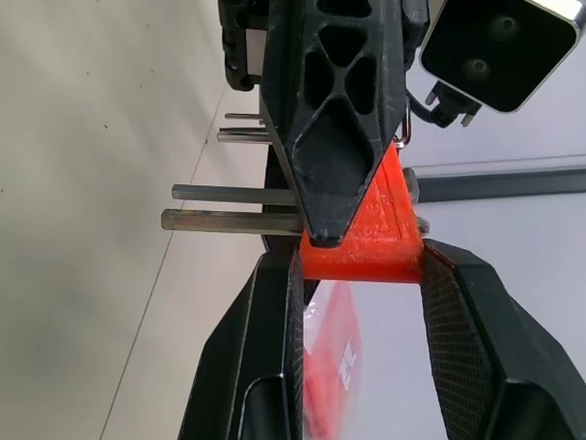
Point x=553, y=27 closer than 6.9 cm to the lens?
No

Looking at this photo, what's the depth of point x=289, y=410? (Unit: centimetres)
6.2 cm

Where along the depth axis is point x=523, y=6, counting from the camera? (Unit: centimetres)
12.3 cm

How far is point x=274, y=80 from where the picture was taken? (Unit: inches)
3.1 in

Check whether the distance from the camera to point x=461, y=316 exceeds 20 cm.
No

